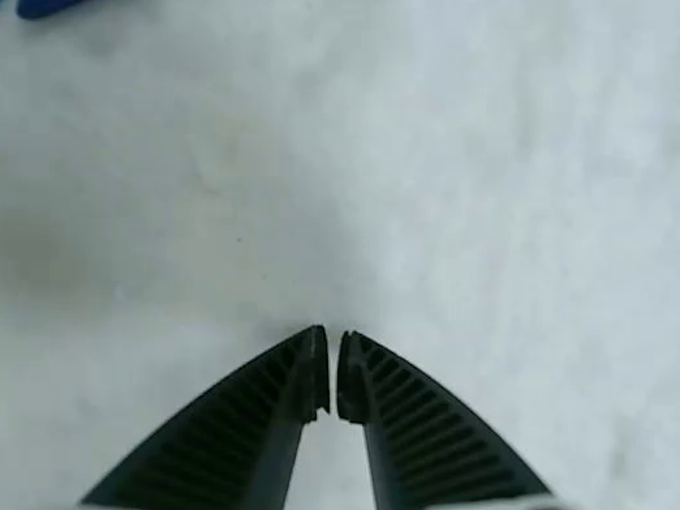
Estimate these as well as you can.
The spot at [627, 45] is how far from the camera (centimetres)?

10.6 centimetres

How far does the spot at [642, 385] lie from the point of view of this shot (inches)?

5.2 inches

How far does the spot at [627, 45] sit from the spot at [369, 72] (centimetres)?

4.6 centimetres

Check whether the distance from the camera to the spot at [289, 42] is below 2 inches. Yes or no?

No

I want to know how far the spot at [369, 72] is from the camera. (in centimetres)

10.7 centimetres

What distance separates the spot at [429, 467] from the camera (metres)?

0.086 metres

